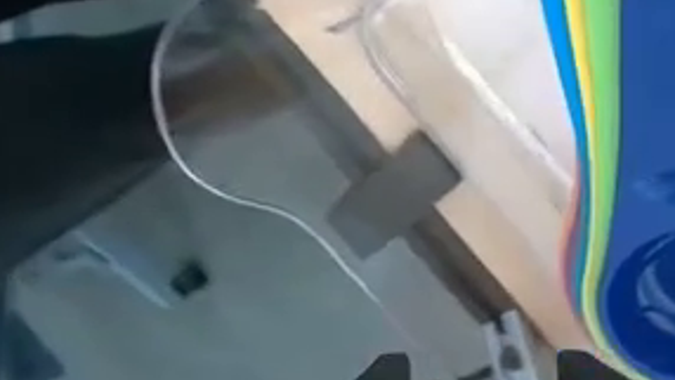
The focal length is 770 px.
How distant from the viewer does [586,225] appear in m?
0.191

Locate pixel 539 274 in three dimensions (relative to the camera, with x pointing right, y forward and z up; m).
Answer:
(0.078, 0.288, -0.033)

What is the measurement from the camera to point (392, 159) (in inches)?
11.40

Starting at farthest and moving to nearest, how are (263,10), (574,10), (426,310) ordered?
(426,310), (263,10), (574,10)

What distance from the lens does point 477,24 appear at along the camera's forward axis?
259mm

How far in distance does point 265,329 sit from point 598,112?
4.496 feet

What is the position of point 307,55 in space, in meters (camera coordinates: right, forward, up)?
(-0.010, 0.289, 0.049)

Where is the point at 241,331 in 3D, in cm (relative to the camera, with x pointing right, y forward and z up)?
(-18.5, 152.8, -28.3)

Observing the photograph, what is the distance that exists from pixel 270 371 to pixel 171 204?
388 millimetres

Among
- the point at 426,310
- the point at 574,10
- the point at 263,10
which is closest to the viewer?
the point at 574,10

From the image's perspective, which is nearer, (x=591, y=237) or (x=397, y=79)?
(x=591, y=237)

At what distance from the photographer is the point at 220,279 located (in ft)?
4.904

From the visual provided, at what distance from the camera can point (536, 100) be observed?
10.28 inches

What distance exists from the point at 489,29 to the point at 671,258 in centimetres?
10.7

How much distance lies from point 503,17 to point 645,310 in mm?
111

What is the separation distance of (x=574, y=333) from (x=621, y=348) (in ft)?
0.319

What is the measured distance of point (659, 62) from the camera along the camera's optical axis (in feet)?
0.557

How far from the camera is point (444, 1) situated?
26.0cm

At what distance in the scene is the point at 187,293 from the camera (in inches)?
60.78

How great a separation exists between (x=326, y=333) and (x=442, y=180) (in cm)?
119.7

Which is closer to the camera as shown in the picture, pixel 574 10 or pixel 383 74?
pixel 574 10

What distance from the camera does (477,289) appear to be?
0.989 ft
